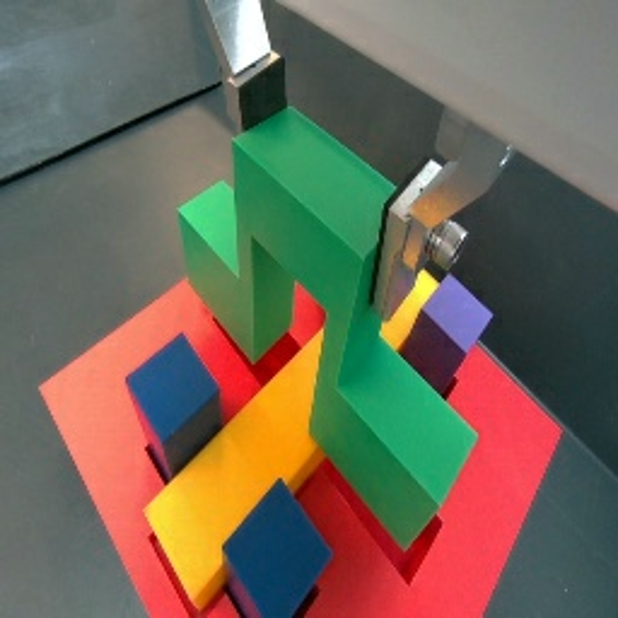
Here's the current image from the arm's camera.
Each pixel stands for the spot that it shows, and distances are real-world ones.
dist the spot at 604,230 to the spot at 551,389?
10.5 cm.
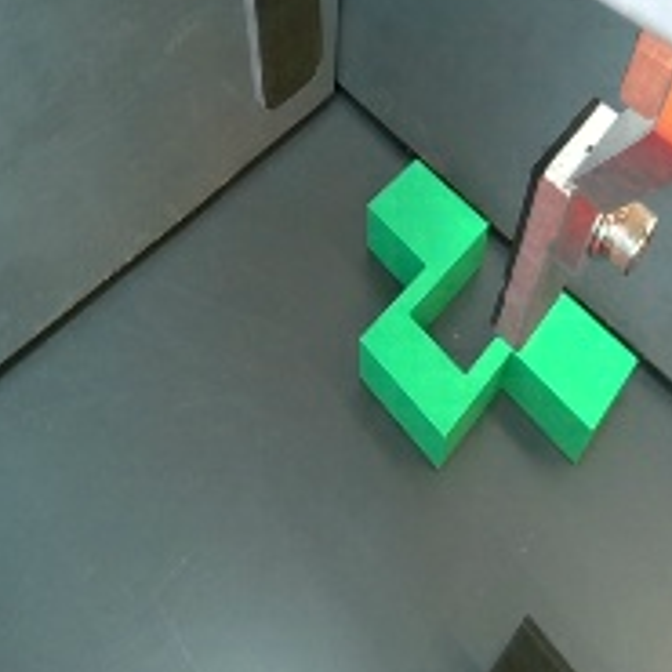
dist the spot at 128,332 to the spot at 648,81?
31.6 cm.
